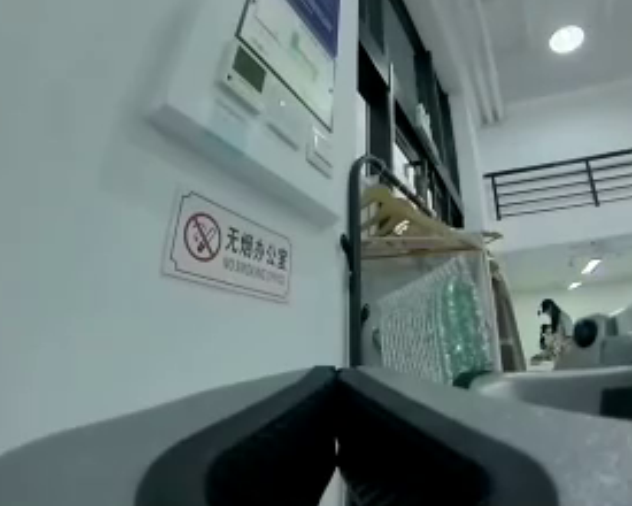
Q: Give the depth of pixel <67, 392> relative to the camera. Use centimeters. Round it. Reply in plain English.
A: 29cm from the camera.
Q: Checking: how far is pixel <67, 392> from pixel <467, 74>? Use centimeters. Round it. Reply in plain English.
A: That's roughly 560cm.
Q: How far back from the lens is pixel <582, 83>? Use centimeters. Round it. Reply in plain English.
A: 458cm, roughly.
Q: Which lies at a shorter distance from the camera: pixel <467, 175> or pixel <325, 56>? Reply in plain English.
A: Pixel <325, 56>.
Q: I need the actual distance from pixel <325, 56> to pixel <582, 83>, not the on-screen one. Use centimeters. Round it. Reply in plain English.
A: Best guess: 645cm.
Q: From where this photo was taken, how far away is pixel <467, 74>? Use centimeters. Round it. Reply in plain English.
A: Maybe 447cm.
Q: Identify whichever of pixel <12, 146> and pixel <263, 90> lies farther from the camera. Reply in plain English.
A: Pixel <263, 90> is more distant.
